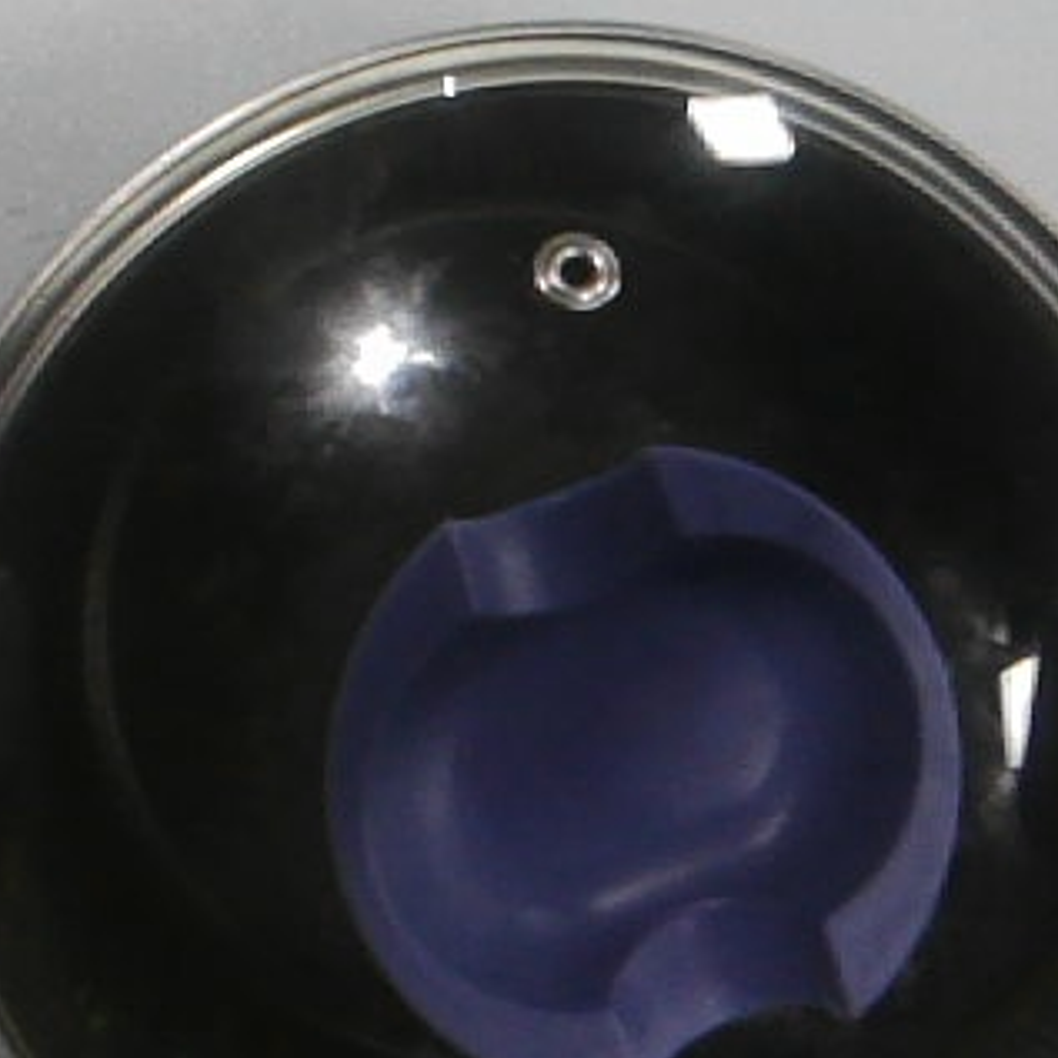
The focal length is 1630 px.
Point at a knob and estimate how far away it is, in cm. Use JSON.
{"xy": [642, 809], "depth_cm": 15.8}
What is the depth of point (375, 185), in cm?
21.4
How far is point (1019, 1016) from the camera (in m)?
0.224
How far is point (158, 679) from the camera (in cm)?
27.8
